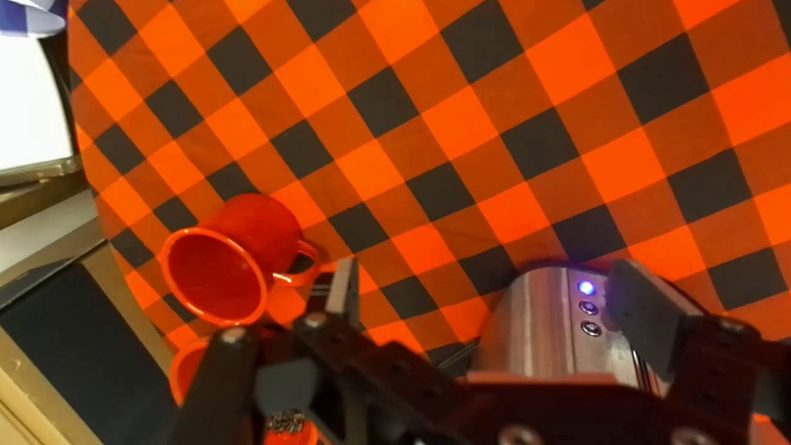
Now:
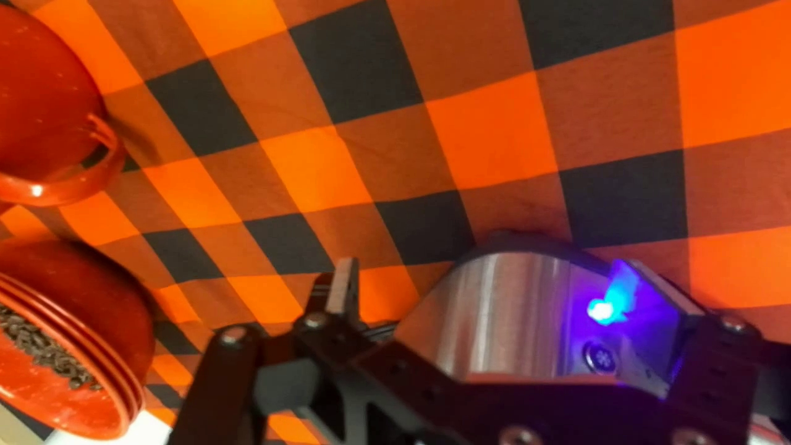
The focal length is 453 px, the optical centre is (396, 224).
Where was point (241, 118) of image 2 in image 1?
[380, 228]
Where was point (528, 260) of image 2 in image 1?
[547, 273]
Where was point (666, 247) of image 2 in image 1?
[619, 253]
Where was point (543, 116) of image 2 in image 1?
[536, 199]
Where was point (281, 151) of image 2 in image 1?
[402, 241]
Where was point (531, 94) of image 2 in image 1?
[528, 191]
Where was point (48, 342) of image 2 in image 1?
hidden
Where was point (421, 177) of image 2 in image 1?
[481, 241]
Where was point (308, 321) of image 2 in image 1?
on the gripper
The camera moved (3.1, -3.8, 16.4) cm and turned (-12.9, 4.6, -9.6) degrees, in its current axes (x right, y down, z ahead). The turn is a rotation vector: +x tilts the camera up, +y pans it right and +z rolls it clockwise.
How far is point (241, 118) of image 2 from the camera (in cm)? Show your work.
Match in image 1: (380, 228)
Lens distortion: small
With the camera's turn undone = (380, 228) rotated by (12.9, -4.6, 9.6) degrees = (351, 119)
Parallax in x = 351 - 241 = 110 px
Pixels from centre = 351 - 396 = -45 px
Depth = (focal length * move right - pixels from centre * move ahead) / parallax = (453 * 3.1 - (-45) * 16.4) / 110 = (1404.3 - (-738)) / 110 = 2142.3 / 110 = 19.5 cm
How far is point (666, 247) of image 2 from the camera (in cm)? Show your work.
Match in image 1: (619, 253)
Lens distortion: small
With the camera's turn undone = (619, 253) rotated by (12.9, -4.6, 9.6) degrees = (577, 184)
Parallax in x = 577 - 666 = -89 px
Pixels from centre = 577 - 396 = 181 px
Depth = (focal length * move right - pixels from centre * move ahead) / parallax = (453 * 3.1 - 181 * 16.4) / (-89) = (1404.3 - 2968.4) / (-89) = -1564.1 / (-89) = 17.6 cm
